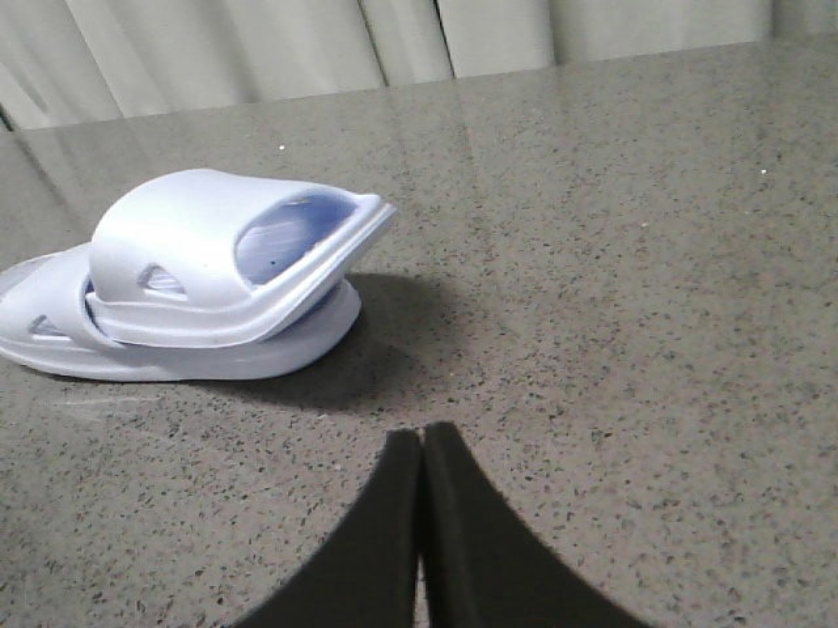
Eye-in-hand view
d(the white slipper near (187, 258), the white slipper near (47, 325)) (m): 0.139
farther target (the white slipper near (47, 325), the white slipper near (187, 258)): white slipper near (47, 325)
